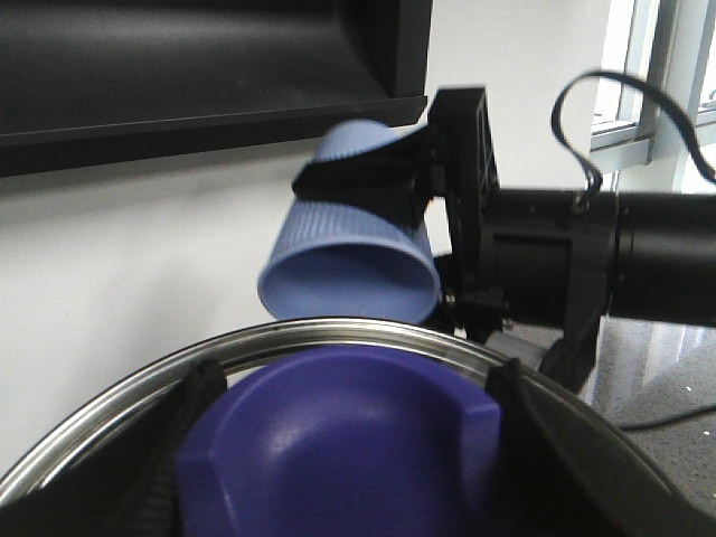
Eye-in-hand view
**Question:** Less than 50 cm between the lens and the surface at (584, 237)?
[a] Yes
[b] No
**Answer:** a

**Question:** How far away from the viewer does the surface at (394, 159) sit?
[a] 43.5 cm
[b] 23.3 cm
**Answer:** b

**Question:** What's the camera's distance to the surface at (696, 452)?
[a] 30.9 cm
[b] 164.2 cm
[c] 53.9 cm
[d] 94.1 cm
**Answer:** c

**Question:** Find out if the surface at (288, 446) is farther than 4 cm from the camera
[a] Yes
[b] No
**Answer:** a

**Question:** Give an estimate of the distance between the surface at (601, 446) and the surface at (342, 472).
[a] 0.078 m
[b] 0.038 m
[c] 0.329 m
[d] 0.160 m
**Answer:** b

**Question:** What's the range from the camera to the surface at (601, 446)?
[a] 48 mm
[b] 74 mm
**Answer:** b

